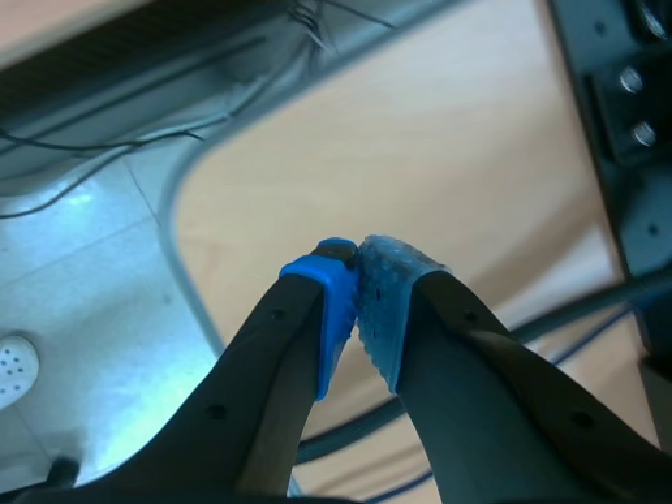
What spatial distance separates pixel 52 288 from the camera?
1000mm

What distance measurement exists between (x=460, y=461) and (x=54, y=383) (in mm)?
1157

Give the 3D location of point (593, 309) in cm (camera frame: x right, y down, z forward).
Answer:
(14.0, 3.1, 28.6)

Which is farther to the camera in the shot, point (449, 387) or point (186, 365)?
point (186, 365)

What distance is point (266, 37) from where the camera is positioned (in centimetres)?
51.5

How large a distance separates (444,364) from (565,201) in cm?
24.6

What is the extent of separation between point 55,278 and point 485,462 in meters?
1.086

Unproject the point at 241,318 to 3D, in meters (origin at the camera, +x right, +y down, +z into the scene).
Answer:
(-0.054, 0.038, 0.293)

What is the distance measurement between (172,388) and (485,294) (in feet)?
3.042

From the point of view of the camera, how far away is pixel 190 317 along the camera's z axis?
3.461 ft

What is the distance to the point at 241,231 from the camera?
0.281 m

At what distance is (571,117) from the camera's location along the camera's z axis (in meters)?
0.294

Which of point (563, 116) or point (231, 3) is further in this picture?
point (231, 3)

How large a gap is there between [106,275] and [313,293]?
1017mm

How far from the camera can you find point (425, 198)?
0.960 ft

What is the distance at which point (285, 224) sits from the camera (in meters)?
0.284

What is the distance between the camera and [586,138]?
0.977 feet

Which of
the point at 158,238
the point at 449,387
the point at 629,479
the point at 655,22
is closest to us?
the point at 629,479

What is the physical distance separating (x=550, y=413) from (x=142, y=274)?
3.409 feet

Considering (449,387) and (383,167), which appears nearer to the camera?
(449,387)

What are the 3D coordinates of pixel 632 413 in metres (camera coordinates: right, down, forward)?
(0.195, 0.106, 0.346)

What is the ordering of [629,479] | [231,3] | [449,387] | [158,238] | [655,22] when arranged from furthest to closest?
1. [158,238]
2. [231,3]
3. [655,22]
4. [449,387]
5. [629,479]

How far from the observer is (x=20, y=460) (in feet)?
3.525
